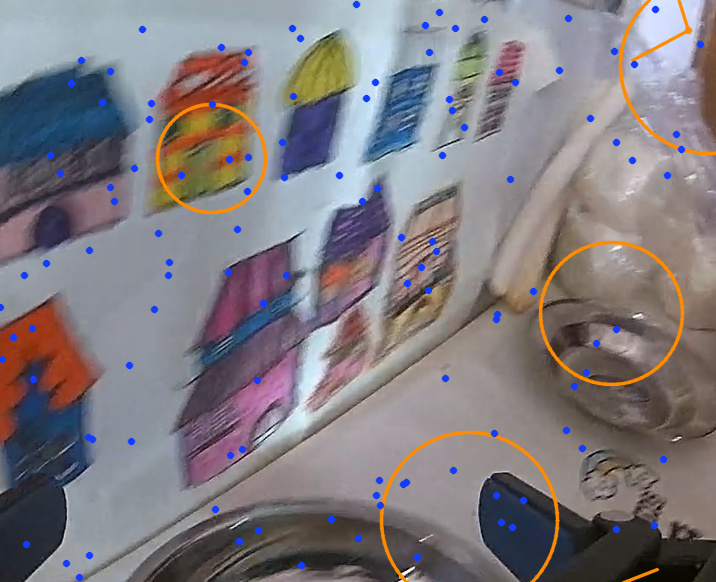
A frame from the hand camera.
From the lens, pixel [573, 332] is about 46 centimetres away.
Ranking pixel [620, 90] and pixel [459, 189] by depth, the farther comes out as pixel [620, 90].
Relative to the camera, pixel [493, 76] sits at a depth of 35 centimetres.
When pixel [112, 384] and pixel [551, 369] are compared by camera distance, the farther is pixel [551, 369].
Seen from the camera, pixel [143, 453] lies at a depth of 24 centimetres.
